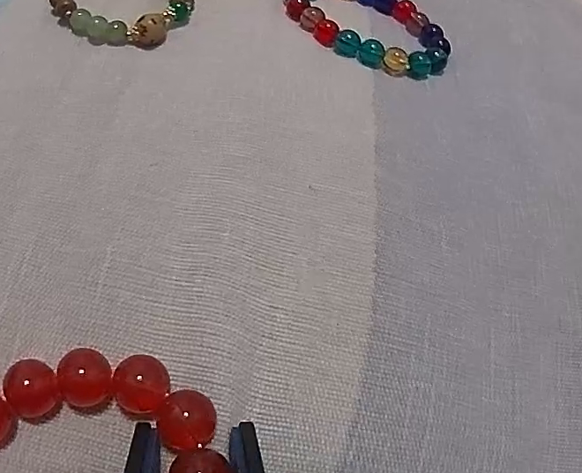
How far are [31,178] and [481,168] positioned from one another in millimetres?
144

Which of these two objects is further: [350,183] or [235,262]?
[350,183]

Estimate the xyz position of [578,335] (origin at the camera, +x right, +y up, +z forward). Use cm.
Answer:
(9.0, -2.7, 15.0)

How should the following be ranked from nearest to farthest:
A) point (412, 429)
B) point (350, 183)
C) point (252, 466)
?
point (252, 466), point (412, 429), point (350, 183)

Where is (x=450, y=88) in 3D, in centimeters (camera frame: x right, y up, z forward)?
(6.2, 5.7, 19.9)

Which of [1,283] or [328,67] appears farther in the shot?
[328,67]

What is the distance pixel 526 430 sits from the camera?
0.13 m

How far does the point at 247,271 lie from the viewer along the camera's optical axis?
5.55 inches

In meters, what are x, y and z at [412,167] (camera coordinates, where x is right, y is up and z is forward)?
(0.039, 0.023, 0.171)

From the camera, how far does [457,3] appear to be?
0.24m

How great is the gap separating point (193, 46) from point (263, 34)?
0.091 feet

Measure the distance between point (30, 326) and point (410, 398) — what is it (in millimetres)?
97

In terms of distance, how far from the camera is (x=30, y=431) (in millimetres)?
109

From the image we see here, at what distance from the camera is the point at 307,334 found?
0.14 meters

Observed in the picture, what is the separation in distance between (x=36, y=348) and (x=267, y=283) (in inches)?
2.40

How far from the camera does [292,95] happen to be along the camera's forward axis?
18.0 centimetres

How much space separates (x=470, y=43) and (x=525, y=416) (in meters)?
0.16

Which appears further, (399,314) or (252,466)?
(399,314)

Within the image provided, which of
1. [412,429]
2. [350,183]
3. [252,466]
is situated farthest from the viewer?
[350,183]

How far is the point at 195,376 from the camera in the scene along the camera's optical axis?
0.406ft

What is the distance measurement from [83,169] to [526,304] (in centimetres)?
13.7

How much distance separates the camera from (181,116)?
0.17 meters

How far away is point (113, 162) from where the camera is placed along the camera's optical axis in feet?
0.50
